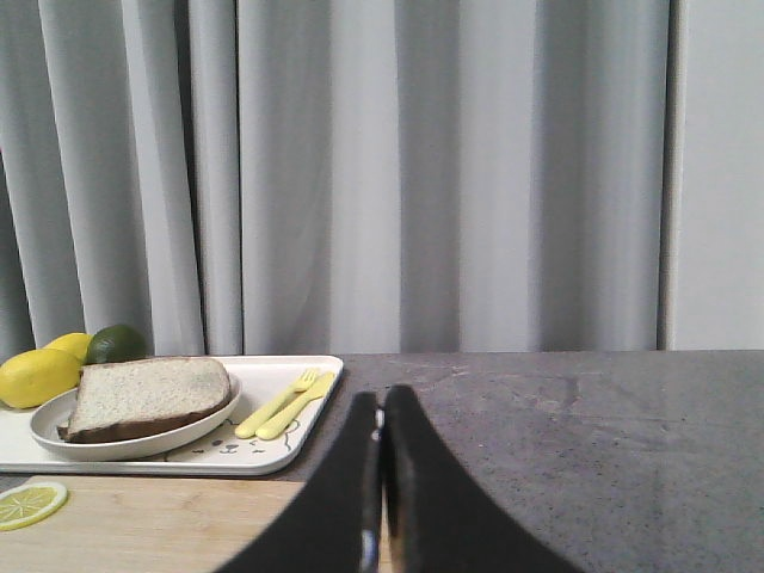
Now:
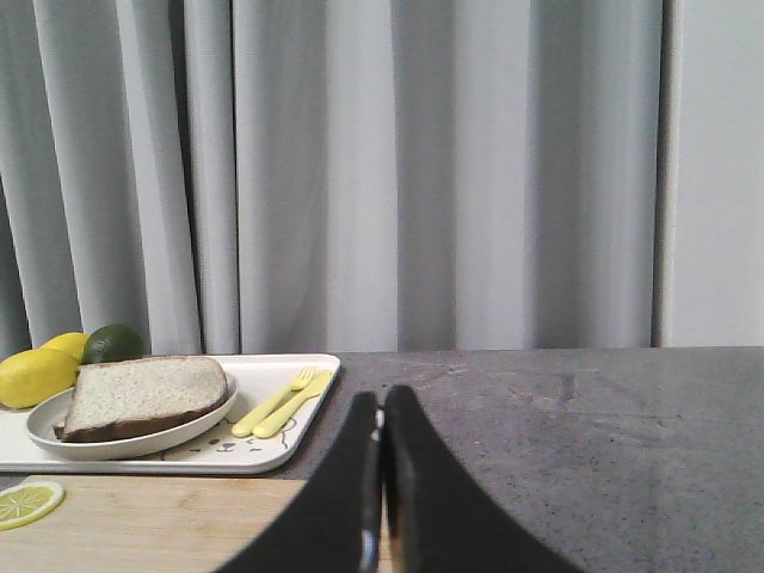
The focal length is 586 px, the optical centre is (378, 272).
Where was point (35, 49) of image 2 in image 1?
[40, 50]
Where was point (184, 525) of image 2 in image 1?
[187, 527]
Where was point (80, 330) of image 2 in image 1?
[83, 330]
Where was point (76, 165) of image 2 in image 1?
[81, 166]
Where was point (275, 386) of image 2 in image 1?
[278, 387]
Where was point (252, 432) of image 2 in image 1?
[255, 434]
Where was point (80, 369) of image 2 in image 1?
[84, 369]
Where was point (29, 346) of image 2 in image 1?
[32, 346]
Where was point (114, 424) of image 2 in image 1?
[117, 425]
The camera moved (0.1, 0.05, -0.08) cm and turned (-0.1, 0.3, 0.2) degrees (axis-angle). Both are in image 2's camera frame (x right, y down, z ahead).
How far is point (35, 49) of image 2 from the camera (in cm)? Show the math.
Match in image 1: (40, 50)
Lens distortion: small
Without the rotation = (40, 50) rotated by (0.1, -0.3, -0.2) degrees = (35, 49)
Parallax in x = 35 − 35 = 0 px, too small to triangulate
Depth by eye ≈ 79.1 cm
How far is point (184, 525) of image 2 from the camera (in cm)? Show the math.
Match in image 1: (187, 527)
Lens distortion: small
Without the rotation = (187, 527) rotated by (0.1, -0.3, -0.2) degrees = (185, 527)
Parallax in y = 527 − 525 = 2 px, too small to triangulate
Depth by eye ≈ 41.3 cm
